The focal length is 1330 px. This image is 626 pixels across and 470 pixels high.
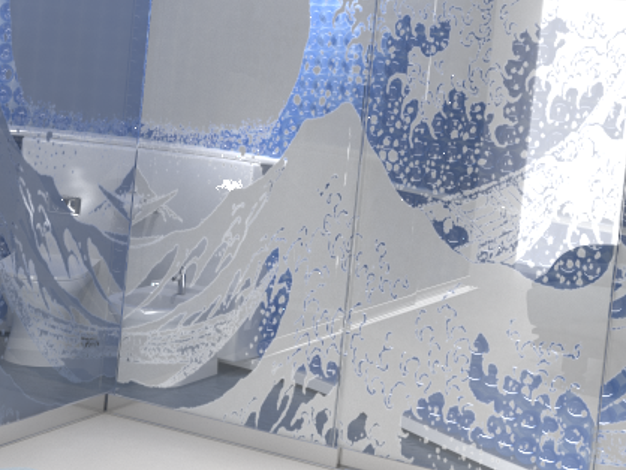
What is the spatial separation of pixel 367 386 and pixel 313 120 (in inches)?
35.5

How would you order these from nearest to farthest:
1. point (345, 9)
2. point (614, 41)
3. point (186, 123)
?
point (614, 41)
point (345, 9)
point (186, 123)

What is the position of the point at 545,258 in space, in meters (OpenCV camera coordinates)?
(0.72, 0.07, 4.16)

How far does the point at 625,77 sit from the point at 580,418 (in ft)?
3.45

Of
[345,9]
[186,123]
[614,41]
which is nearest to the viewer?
[614,41]

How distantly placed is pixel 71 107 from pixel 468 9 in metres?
1.36

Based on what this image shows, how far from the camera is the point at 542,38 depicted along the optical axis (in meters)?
4.11

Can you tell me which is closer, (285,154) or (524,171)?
(524,171)

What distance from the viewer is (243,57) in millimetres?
4543

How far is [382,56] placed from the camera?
4.35 meters

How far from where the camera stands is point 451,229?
4.29m

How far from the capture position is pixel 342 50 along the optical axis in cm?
438

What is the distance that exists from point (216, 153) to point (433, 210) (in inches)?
32.0

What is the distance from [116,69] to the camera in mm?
4623

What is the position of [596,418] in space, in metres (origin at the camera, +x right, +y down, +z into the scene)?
(0.86, 0.55, 4.13)

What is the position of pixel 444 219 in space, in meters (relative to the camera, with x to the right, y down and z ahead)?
(0.42, -0.05, 4.30)

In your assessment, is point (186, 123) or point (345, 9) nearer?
point (345, 9)

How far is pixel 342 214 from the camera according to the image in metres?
4.42

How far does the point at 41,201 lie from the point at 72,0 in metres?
0.67

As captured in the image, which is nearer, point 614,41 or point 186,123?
point 614,41

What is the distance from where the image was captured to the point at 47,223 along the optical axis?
14.4 ft

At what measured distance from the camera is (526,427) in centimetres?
423

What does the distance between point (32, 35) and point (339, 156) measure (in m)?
1.08
